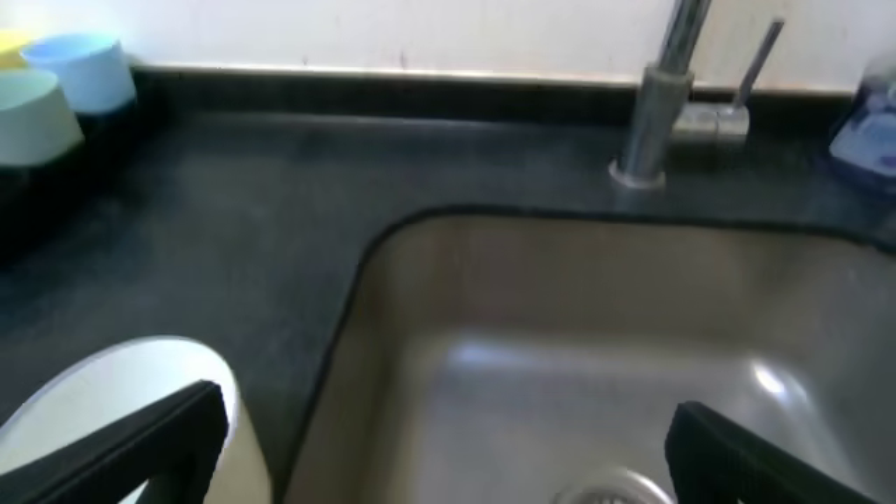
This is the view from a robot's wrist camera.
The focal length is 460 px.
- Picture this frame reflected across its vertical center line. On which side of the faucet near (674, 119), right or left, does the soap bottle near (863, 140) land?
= left
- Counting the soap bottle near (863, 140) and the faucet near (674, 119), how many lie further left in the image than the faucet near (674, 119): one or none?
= none
